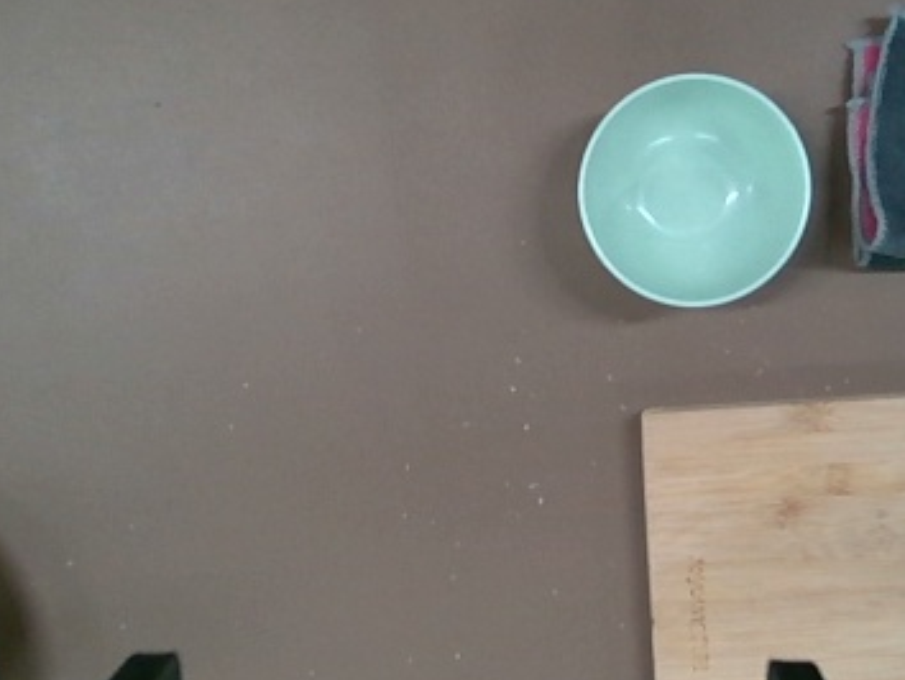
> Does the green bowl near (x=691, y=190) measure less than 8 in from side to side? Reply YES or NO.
YES.
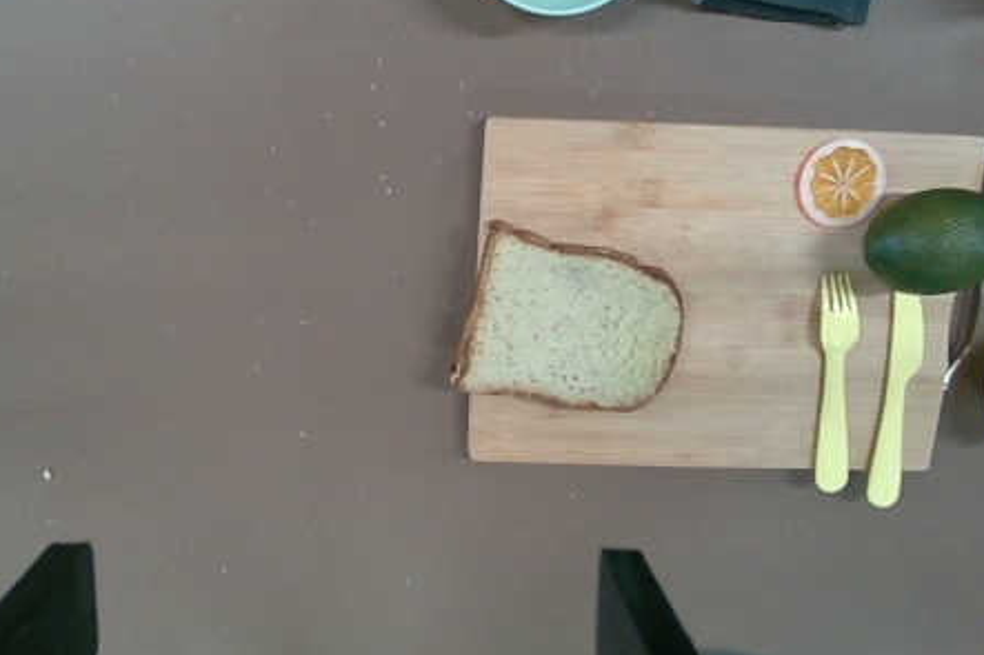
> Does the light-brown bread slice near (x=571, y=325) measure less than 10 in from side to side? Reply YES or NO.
YES.
